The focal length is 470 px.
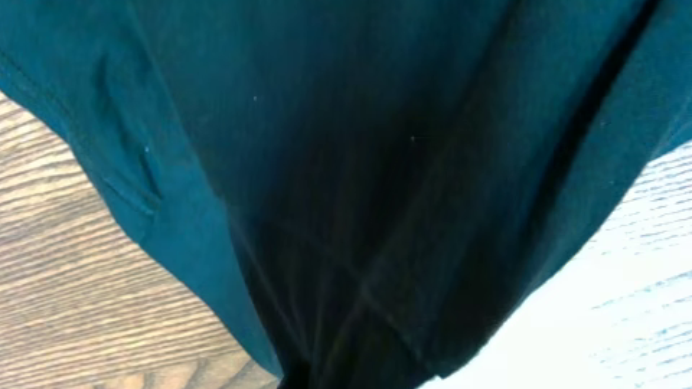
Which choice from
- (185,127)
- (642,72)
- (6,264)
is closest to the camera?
(642,72)

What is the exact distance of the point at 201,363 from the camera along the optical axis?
8.56 inches

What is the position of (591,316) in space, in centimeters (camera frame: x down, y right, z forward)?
(5.0, 9.9, 19.1)

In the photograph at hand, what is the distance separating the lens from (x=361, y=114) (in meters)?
0.18

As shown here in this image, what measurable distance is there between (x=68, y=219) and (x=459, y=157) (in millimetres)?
169

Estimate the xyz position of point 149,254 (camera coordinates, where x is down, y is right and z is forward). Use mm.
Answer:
(26, -87, 201)

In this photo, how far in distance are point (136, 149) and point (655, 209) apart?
0.20 meters

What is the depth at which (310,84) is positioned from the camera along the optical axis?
0.18 meters

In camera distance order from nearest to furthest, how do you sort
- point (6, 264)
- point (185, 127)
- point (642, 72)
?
point (642, 72) → point (185, 127) → point (6, 264)

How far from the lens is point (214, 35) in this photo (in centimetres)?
17.7

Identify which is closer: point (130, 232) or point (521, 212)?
point (521, 212)

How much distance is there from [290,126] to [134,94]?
65 mm

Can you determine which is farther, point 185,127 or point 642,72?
point 185,127

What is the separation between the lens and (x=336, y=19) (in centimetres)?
17.1

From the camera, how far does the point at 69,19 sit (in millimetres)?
181

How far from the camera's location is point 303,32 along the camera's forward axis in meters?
0.17

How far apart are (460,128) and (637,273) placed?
90 millimetres

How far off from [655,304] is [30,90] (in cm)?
26.4

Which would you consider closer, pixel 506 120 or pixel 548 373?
pixel 506 120

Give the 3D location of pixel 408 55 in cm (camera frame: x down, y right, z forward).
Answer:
(-5.0, 2.2, 17.1)

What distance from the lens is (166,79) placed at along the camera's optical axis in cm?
18.4

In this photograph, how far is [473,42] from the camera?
167 mm

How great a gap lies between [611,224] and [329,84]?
119 millimetres
